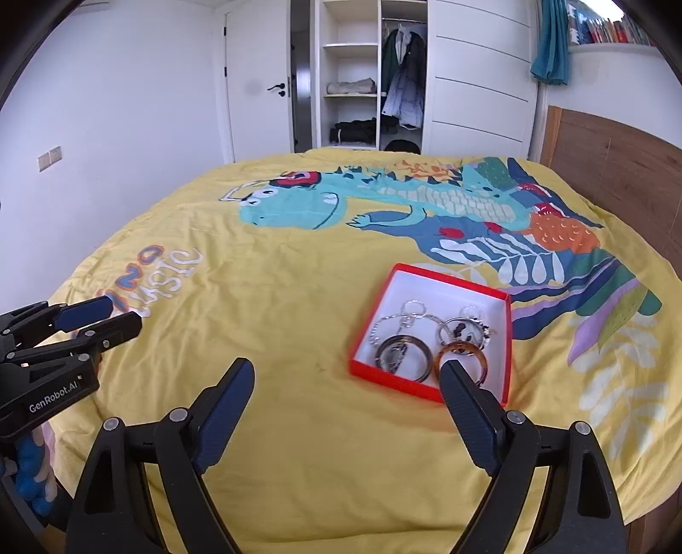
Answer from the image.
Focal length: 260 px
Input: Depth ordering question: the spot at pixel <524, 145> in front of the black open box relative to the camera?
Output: Can't see any black open box.
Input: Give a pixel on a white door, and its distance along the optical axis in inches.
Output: <255, 85>, 61.2 inches
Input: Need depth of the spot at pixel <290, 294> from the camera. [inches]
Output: 17.4 inches.
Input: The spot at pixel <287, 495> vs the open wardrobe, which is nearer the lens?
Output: The spot at pixel <287, 495>.
